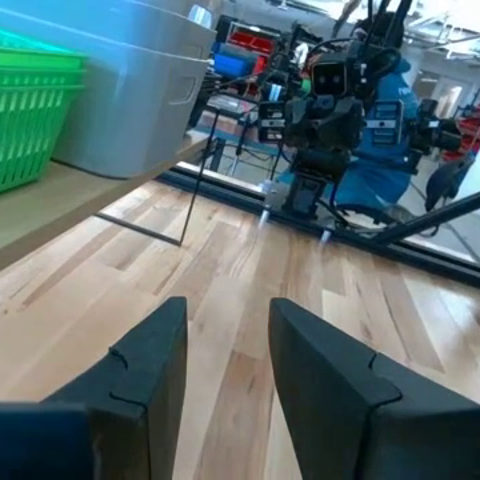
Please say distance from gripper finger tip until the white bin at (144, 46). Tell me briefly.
The white bin at (144, 46) lies roughly 0.19 meters from the fingertips.
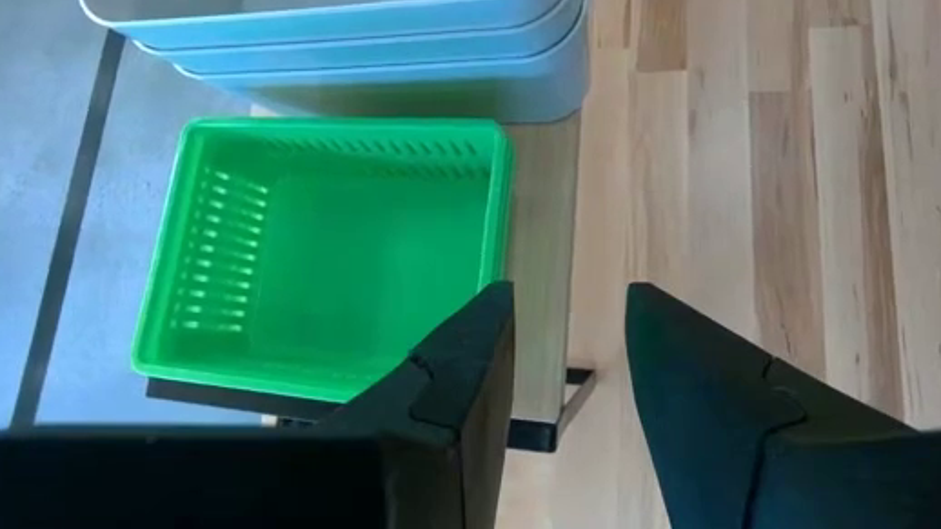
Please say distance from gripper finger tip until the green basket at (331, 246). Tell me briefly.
The green basket at (331, 246) lies roughly 0.23 meters from the fingertips.
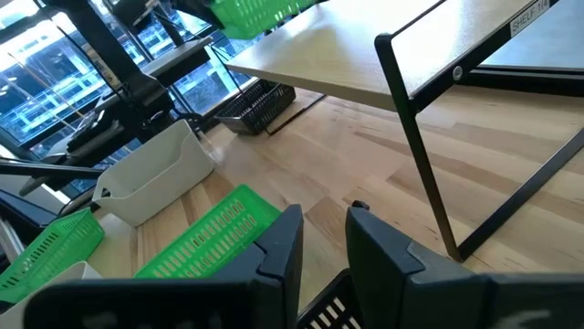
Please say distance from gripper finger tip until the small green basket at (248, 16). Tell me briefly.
The small green basket at (248, 16) lies roughly 0.33 meters from the fingertips.
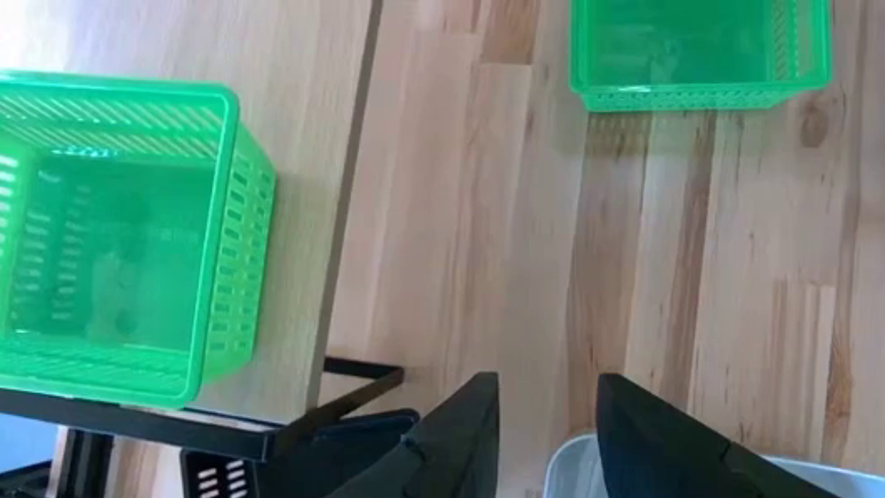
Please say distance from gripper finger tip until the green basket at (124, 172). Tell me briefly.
The green basket at (124, 172) lies roughly 0.25 meters from the fingertips.
